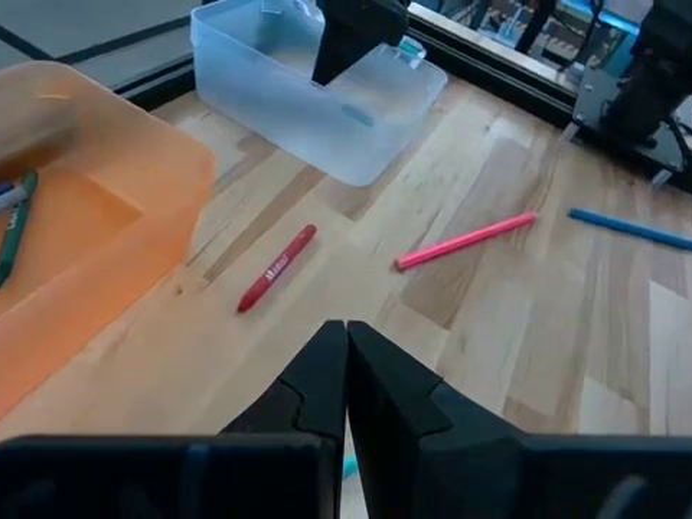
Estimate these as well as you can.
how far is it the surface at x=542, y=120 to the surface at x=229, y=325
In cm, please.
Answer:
About 46.5 centimetres
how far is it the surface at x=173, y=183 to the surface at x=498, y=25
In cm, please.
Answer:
About 297.3 centimetres
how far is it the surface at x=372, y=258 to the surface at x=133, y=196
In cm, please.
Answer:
About 15.8 centimetres
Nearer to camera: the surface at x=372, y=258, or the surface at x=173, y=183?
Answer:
The surface at x=173, y=183
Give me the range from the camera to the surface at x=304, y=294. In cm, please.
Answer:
About 27.8 centimetres
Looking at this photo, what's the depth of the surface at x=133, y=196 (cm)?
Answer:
About 28.0 centimetres
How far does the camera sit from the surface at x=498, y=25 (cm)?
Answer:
About 275.1 centimetres
